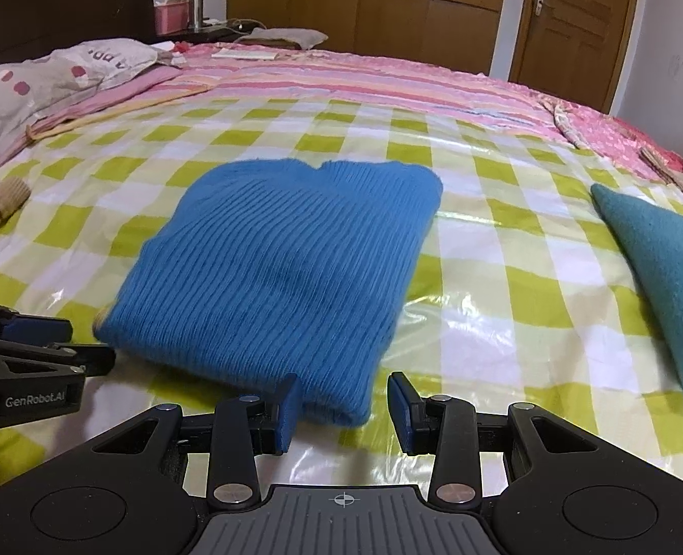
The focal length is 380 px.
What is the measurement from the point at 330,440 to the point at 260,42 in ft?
5.045

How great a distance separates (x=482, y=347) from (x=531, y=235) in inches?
6.22

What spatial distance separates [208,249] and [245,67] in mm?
929

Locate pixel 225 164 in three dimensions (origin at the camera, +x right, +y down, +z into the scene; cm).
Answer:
(-10.4, -10.1, 32.0)

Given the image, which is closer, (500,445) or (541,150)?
(500,445)

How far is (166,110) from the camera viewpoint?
603mm

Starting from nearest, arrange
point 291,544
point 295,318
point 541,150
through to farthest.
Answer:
point 291,544 → point 295,318 → point 541,150

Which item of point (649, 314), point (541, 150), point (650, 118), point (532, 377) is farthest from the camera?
point (650, 118)

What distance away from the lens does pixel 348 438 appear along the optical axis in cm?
18.8

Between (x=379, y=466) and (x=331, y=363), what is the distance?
61 mm

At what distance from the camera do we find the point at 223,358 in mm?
180

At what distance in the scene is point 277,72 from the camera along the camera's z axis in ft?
2.794

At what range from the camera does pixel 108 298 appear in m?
0.249

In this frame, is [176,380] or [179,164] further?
[179,164]

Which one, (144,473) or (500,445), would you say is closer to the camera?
(144,473)

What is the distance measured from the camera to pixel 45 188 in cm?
35.6

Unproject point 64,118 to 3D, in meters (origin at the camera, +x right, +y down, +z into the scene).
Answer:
(-0.556, -0.325, 0.565)

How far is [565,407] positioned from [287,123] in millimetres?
488

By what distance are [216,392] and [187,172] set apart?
0.279m

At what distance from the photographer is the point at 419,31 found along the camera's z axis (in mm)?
1884

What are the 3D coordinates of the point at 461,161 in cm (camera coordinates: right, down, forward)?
(15.2, -14.9, 45.2)

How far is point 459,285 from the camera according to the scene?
280mm

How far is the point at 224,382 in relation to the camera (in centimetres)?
18.4
